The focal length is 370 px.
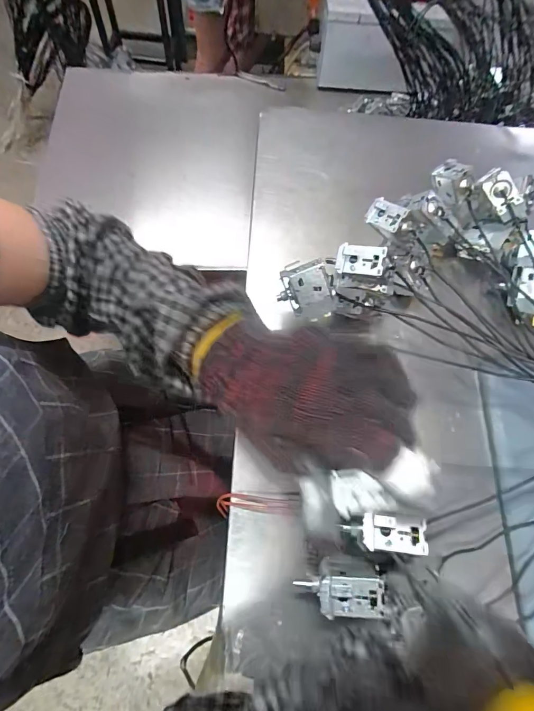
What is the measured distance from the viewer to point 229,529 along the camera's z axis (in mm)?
297

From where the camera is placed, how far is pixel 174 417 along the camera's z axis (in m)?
0.508

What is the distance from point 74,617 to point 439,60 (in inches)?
34.93

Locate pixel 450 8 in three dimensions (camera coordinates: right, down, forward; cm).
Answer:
(31.7, -60.1, 63.5)

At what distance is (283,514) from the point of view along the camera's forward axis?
301 mm

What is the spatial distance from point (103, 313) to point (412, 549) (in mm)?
272

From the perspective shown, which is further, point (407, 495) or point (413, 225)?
point (413, 225)

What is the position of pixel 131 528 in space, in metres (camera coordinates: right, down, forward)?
(-0.144, 0.184, 0.390)

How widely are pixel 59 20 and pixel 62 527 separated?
189.8 cm

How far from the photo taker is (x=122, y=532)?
37.3cm

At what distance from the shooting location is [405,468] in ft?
0.637

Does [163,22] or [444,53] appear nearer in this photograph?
[444,53]

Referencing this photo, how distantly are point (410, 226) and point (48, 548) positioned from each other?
0.360 meters

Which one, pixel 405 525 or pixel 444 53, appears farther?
pixel 444 53

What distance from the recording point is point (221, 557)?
543 mm

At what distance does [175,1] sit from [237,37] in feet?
2.518

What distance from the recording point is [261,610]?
0.274 metres

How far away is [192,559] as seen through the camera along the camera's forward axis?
1.650 feet

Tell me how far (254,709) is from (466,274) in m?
0.413

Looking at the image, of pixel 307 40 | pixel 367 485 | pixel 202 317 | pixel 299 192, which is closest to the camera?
pixel 367 485

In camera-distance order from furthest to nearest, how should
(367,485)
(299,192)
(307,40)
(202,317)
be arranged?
(307,40), (299,192), (202,317), (367,485)

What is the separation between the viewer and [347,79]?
0.981 m

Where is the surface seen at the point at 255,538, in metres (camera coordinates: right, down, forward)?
(-0.010, 0.147, 0.296)
